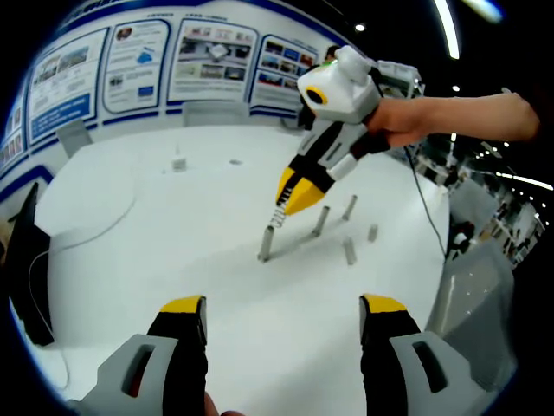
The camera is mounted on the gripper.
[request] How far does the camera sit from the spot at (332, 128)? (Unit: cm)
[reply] Roughly 19.9 cm
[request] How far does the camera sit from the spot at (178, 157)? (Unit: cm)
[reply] Roughly 38.9 cm
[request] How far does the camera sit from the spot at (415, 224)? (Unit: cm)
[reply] Roughly 45.6 cm
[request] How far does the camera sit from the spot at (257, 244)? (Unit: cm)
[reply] Roughly 27.6 cm
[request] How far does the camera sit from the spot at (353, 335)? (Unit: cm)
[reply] Roughly 17.6 cm
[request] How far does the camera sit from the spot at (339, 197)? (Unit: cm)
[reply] Roughly 47.2 cm
